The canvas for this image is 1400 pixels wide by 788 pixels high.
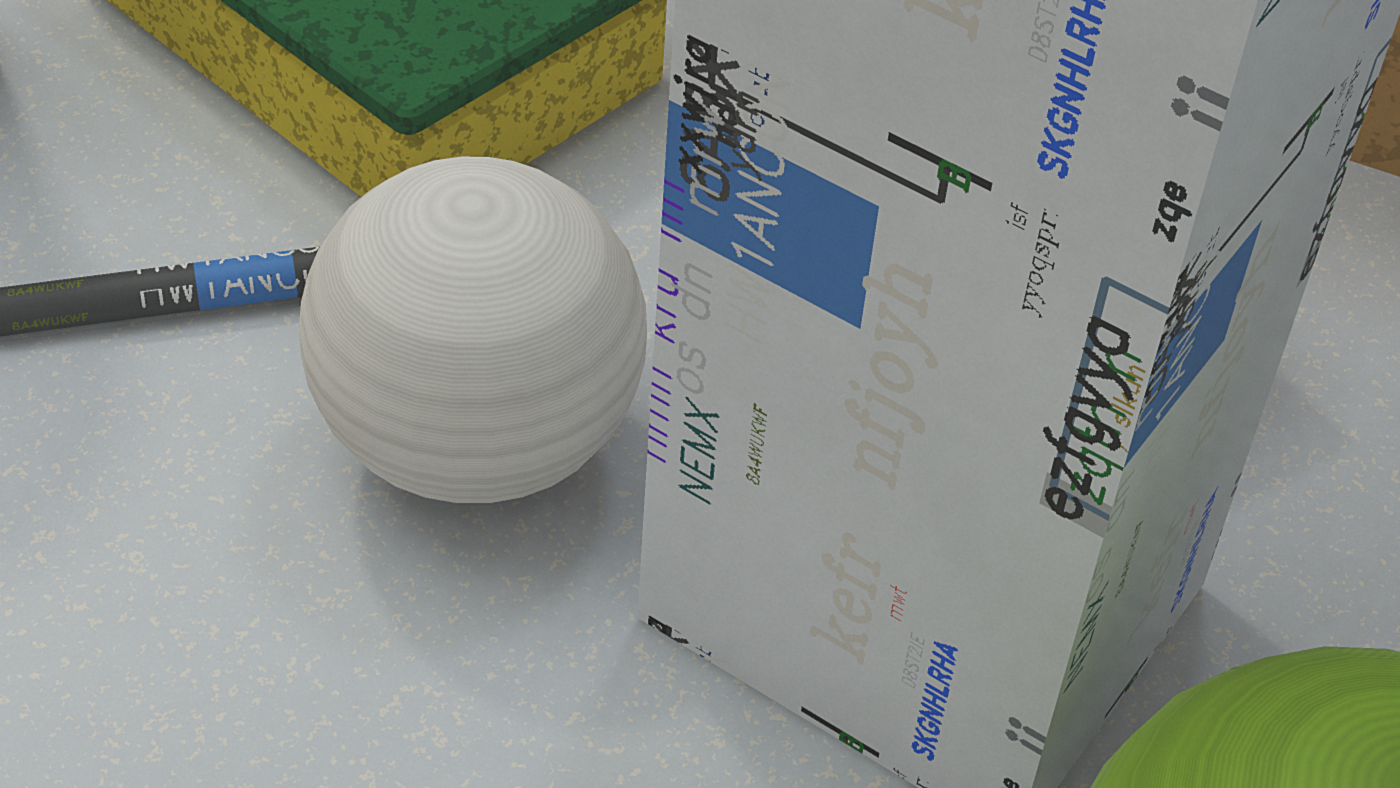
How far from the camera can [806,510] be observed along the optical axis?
13.57 inches

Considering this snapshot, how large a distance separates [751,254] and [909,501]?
42 mm

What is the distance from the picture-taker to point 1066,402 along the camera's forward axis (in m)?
0.299

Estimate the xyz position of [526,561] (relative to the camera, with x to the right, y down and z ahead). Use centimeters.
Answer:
(-2.9, 2.8, 39.8)

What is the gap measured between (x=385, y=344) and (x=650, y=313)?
81 millimetres

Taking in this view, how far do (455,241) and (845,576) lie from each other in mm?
79

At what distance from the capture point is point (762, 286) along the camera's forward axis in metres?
0.320

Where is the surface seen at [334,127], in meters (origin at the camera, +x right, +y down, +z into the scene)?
(-0.068, -0.049, 0.445)

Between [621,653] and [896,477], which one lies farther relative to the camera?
[621,653]

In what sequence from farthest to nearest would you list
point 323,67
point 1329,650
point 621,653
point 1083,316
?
1. point 323,67
2. point 621,653
3. point 1329,650
4. point 1083,316

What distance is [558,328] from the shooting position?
1.212ft

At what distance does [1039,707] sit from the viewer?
1.116 ft

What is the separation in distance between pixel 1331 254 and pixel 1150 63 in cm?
21.3

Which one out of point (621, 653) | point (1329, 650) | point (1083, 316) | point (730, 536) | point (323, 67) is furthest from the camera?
point (323, 67)

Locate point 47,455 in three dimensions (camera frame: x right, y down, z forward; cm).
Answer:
(-11.1, 1.0, 40.7)

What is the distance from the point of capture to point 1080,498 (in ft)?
1.010

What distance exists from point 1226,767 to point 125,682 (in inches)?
6.89

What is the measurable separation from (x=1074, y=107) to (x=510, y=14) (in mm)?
196

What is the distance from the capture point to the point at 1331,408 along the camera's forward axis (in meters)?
0.432

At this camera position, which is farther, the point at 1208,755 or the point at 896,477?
the point at 896,477

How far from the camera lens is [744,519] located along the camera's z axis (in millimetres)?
355

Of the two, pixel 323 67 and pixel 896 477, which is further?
pixel 323 67

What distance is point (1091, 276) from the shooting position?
0.283m
